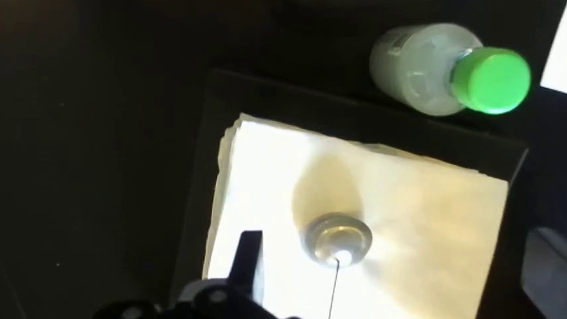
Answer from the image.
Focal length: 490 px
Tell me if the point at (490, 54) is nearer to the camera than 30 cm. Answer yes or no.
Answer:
yes
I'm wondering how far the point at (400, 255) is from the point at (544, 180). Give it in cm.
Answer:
16.5 cm
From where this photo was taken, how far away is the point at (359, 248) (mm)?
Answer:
273 mm
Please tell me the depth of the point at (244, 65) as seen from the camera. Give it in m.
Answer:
0.351 m
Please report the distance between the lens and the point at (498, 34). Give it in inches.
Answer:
13.7 in
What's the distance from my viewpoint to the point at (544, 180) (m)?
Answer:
0.373 m
